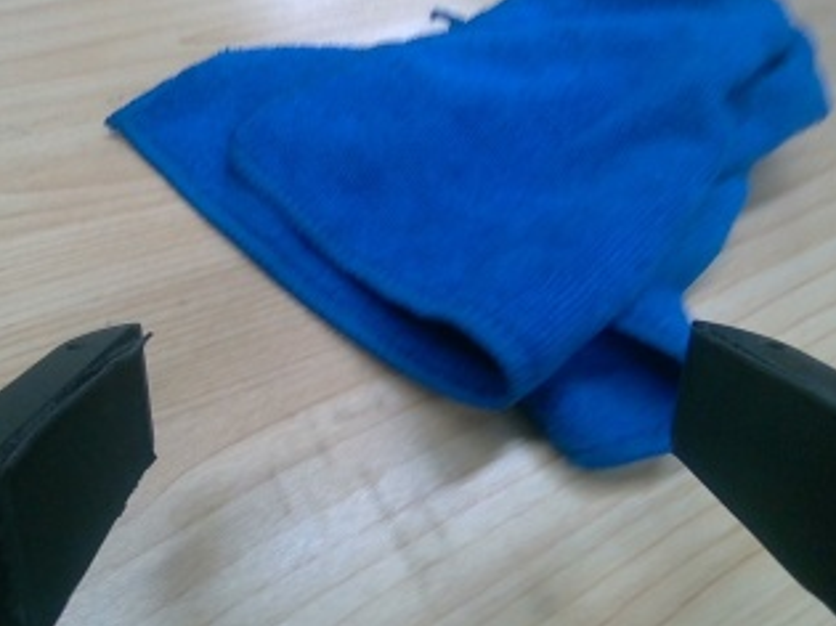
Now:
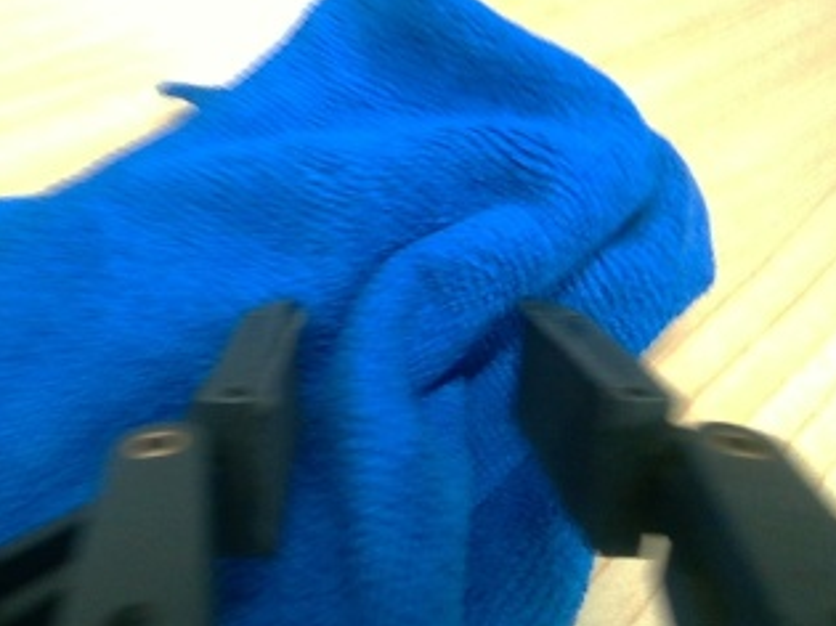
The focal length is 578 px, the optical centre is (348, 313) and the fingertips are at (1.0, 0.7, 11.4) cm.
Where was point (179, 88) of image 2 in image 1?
[442, 12]
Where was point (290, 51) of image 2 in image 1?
out of view
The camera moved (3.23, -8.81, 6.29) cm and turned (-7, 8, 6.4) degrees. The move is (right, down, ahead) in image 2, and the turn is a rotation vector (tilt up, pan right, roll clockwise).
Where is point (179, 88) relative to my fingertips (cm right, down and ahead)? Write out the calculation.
In image 1: (442, 12)
Lens distortion: small
Corrected for the turn = (442, 12) rotated by (7, -8, -6.4) degrees = (324, -86)
Disparity in y = -86 - 88 = -174 px
Pixels from centre = -86 - 313 = -399 px
Depth = (focal length * move down - pixels from centre * move ahead) / disparity = (578 * (-8.81) - (-399) * 6.29) / (-174) = (-5092.18 - (-2509.71)) / (-174) = -2582.47 / (-174) = 14.8 cm
Right of the camera = (x - centre x) * depth / focal length = (179 - 348) * 14.8 / 578 = -4.3 cm
Down from the camera = (y - centre y) * depth / focal length = (88 - 313) * 14.8 / 578 = -5.8 cm
From the fingertips = (right, down, depth) - fingertips = (-4.3, -5.8, 14.8) - (1.0, 0.7, 11.4) = (-5.3, -6.5, 3.4) cm
Would closing now pinch that exact spot? no
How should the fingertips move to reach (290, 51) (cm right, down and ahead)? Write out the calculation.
In image 1: out of view, so can't triangulate
Depth by eye ~ 14.3 cm
Right of the camera = (x - centre x) * depth / focal length = (290 - 348) * 14.3 / 578 = -1.4 cm
Down from the camera = (y - centre y) * depth / focal length = (51 - 313) * 14.3 / 578 = -6.5 cm
From the fingertips = (right, down, depth) - fingertips = (-1.4, -6.5, 14.3) - (1.0, 0.7, 11.4) = (-2.4, -7.2, 2.9) cm
Would closing now pinch that exact spot? no
